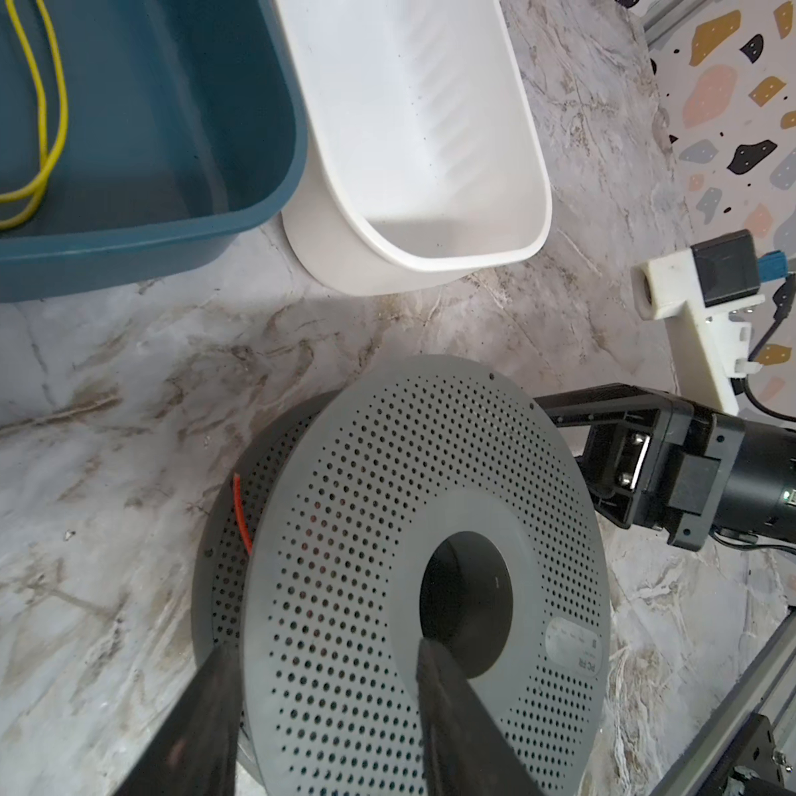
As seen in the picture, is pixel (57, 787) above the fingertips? no
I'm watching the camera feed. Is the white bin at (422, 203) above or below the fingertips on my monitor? above
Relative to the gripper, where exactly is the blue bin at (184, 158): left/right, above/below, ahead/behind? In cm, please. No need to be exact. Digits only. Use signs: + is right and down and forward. [-7, -10, +19]
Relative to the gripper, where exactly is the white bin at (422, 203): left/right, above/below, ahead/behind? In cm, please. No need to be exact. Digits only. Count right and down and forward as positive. [+7, -7, +27]
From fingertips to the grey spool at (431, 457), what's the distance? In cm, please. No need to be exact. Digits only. 11
